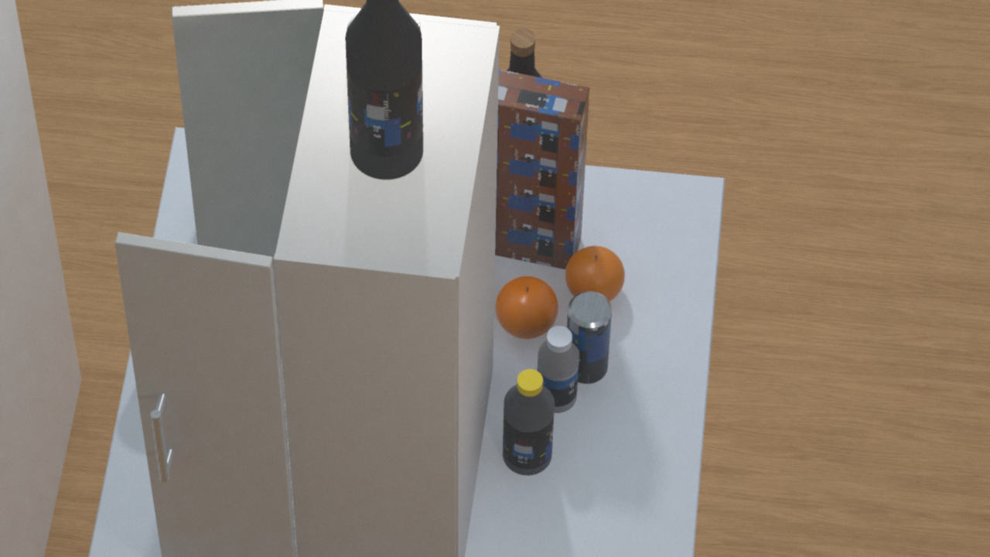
Q: Check: the can near (590, 333) nearer than 520 cm to camera?
A: Yes
Q: What is the depth value of the bottle near (560, 367)?
A: Roughly 391 cm from the viewpoint.
Q: So how much further back is the point at (597, 159) than the point at (551, 213), then?
A: About 101 cm.
Q: How far does the point at (527, 323) lie from the point of view of this shot?
A: 400 cm, roughly.
Q: Range to the point at (418, 540)?
A: 372 cm.
Q: depth of the point at (507, 428)
A: Around 387 cm.
Q: Is the point at (573, 172) at less than 200 cm from the camera?
A: No
Q: Estimate how far from the lens the point at (400, 538) is.
A: Its depth is about 373 cm.
